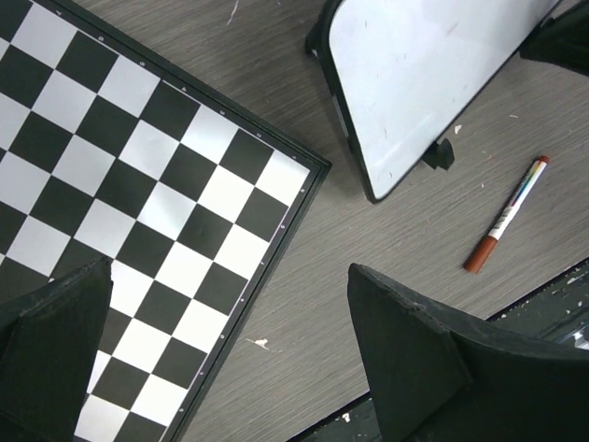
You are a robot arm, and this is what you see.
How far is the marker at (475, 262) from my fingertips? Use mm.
Roughly 346 mm.
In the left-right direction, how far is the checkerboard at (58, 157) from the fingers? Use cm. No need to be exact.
Just about 13 cm left.
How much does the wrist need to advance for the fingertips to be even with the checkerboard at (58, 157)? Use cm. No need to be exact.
Approximately 15 cm.
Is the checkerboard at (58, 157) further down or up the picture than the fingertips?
In the picture, the checkerboard at (58, 157) appears further up.
